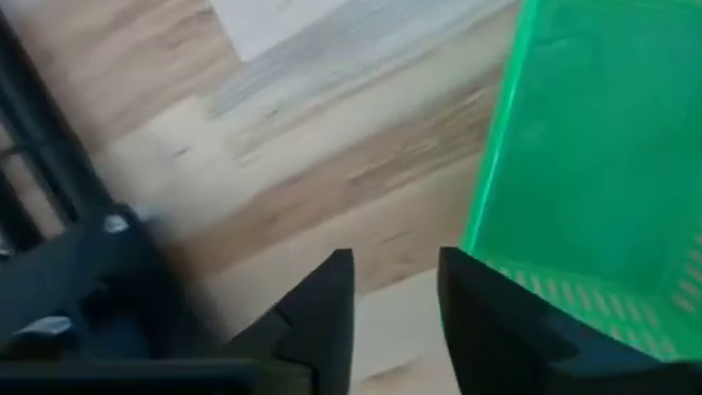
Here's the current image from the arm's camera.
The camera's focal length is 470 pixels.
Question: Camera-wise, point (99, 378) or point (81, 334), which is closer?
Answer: Point (99, 378)

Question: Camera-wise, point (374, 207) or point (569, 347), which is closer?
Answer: Point (569, 347)

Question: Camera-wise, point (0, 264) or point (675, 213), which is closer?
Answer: Point (675, 213)

